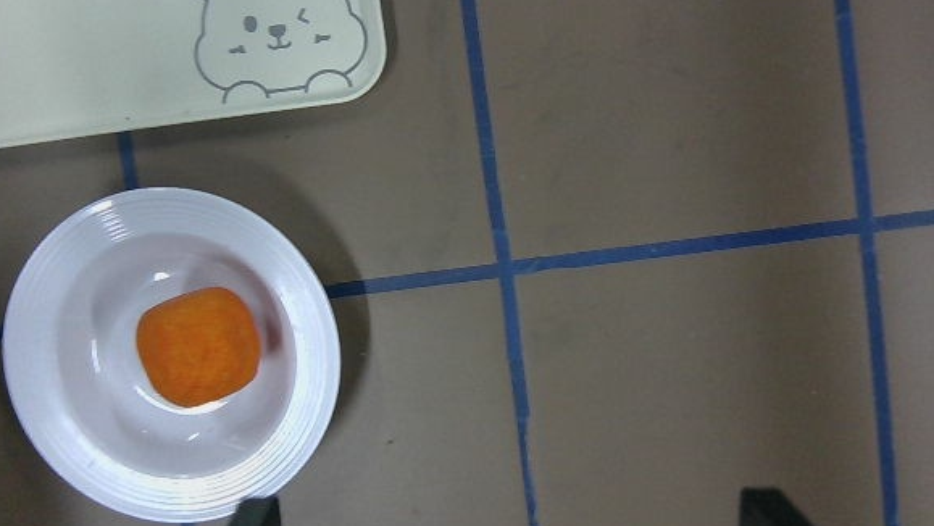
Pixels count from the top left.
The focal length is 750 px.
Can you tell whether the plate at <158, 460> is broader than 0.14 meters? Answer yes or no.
Yes
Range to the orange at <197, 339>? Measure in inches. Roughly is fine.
18 inches
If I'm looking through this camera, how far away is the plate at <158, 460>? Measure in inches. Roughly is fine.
20 inches
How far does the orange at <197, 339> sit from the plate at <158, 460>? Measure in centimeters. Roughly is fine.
12 centimeters
